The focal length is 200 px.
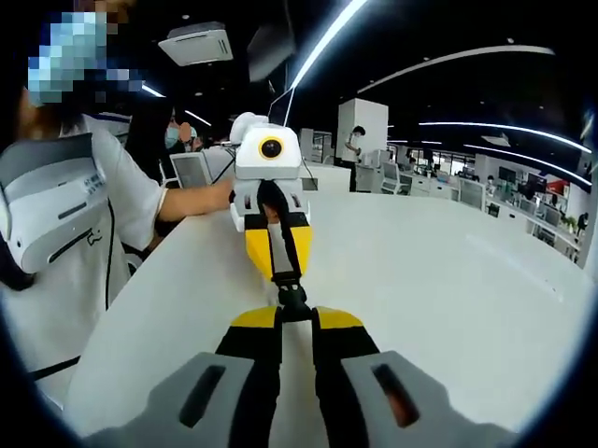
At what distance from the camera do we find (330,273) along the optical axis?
21.4 cm

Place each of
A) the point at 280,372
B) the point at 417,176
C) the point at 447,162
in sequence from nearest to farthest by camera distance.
1. the point at 280,372
2. the point at 417,176
3. the point at 447,162

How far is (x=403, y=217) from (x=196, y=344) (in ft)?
1.639

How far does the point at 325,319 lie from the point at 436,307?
0.141m

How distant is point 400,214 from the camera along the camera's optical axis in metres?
0.484

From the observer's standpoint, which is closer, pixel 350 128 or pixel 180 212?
pixel 180 212

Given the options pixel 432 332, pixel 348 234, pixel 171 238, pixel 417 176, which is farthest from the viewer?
pixel 417 176

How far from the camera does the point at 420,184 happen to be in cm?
252.7

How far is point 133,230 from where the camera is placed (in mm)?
305

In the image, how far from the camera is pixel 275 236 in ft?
1.000

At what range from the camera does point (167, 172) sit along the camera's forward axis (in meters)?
1.559

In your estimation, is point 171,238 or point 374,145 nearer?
point 171,238

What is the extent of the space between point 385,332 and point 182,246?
26.7 cm

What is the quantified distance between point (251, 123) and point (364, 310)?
24.8 centimetres

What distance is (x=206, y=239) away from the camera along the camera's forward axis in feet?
0.908

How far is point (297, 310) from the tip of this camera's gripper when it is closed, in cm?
1.3

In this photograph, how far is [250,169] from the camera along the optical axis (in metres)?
0.226

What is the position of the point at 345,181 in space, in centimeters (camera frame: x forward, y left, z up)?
(213.2, -52.5, 46.9)

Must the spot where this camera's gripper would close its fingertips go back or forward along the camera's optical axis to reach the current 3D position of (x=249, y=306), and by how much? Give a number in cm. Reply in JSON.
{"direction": "forward", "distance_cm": 2.8}

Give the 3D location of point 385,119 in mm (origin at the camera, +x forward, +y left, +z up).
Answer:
(4324, -2301, 2740)

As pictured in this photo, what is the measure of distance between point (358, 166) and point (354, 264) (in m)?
4.732

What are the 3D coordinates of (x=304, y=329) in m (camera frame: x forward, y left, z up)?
(0.136, -0.004, -0.082)

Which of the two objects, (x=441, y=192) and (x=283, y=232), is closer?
(x=283, y=232)

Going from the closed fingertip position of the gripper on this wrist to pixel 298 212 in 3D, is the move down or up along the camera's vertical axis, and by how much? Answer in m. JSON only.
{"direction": "up", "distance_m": 0.068}

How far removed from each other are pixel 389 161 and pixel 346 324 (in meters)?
4.207

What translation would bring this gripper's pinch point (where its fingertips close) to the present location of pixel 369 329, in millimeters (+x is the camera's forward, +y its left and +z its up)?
(6, -46, -30)

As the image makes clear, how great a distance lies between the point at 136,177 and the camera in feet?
0.941
